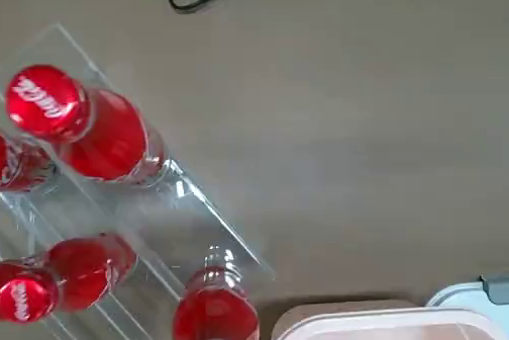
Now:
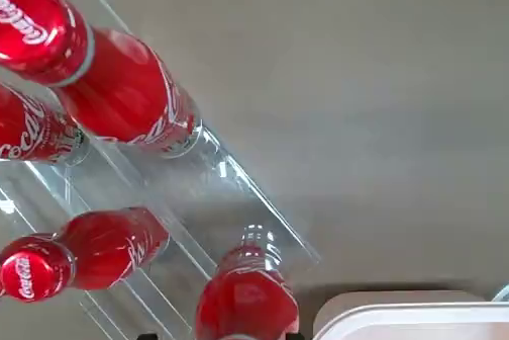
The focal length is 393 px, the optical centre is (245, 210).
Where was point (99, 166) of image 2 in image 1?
[67, 193]
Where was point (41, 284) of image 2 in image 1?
[35, 307]
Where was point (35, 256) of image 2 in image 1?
[31, 282]
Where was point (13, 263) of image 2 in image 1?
[9, 289]
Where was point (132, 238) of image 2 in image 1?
[108, 262]
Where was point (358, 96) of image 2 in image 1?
[306, 129]
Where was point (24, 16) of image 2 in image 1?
[46, 97]
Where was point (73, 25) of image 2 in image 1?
[82, 100]
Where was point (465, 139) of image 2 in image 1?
[398, 166]
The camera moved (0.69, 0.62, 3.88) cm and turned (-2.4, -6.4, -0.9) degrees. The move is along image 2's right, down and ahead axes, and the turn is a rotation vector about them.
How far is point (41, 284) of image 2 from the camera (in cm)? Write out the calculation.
Same point in image 1: (35, 307)
Lens distortion: small
Corrected for the turn = (35, 307) rotated by (2.4, 6.4, 0.9) degrees = (89, 282)
Disparity in x = 89 - 41 = 48 px
Pixels from centre = 89 - 245 = -156 px
Depth = (focal length · move right - pixels from centre · move ahead) / disparity = (393 · 0.69 - (-156) · 3.88) / 48 = (271.17 - (-605.28)) / 48 = 876.45 / 48 = 18.3 cm
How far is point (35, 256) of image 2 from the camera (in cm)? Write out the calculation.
Same point in image 1: (31, 282)
Lens distortion: small
Corrected for the turn = (31, 282) rotated by (2.4, 6.4, 0.9) degrees = (85, 259)
Disparity in x = 85 - 35 = 50 px
Pixels from centre = 85 - 245 = -160 px
Depth = (focal length · move right - pixels from centre · move ahead) / disparity = (393 · 0.69 - (-160) · 3.88) / 50 = (271.17 - (-620.8)) / 50 = 891.97 / 50 = 17.8 cm
